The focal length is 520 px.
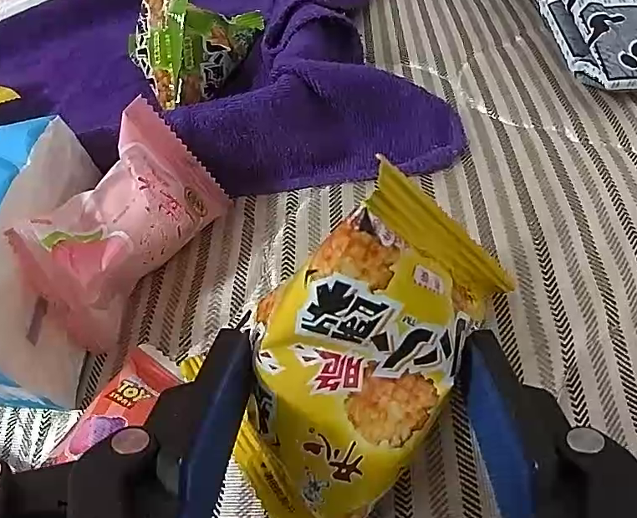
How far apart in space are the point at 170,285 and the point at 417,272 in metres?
0.100

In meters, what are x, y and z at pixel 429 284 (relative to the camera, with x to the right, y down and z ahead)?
(0.022, 0.005, 0.101)

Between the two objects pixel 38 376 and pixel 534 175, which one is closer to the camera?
pixel 38 376

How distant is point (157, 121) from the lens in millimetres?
155

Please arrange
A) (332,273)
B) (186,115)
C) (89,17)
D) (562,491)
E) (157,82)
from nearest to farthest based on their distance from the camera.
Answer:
(562,491) < (332,273) < (186,115) < (157,82) < (89,17)

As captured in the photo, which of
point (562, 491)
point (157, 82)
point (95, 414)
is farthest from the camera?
point (157, 82)

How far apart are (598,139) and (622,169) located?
0.058ft

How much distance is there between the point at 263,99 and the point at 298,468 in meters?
0.113

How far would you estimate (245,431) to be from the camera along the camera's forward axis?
0.114 meters

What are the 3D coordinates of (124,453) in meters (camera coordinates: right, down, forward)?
(-0.032, 0.032, 0.076)

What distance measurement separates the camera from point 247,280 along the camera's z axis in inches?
6.52

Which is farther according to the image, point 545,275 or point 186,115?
point 186,115

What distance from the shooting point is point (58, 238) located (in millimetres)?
133

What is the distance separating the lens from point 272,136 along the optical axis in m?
0.169

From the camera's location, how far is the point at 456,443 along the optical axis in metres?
0.119

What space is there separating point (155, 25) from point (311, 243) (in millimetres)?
118

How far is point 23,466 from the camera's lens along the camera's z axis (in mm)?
137

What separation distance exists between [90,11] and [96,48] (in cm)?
4.8

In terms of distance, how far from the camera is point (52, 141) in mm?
148

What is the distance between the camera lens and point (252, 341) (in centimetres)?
11.1

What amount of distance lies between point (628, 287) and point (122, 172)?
15.6 cm

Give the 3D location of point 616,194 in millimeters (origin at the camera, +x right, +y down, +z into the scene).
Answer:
(101, -20, 153)
